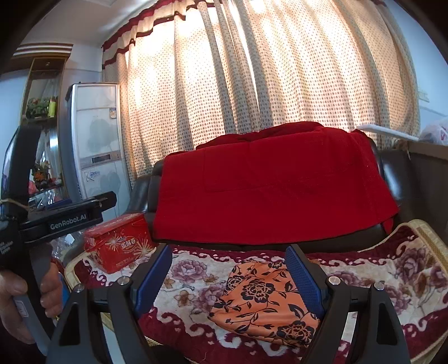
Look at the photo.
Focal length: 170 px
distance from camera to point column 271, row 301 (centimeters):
33
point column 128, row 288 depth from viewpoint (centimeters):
7
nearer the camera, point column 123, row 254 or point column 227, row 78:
point column 123, row 254
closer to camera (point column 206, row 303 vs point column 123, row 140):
point column 206, row 303
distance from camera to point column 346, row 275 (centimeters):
40
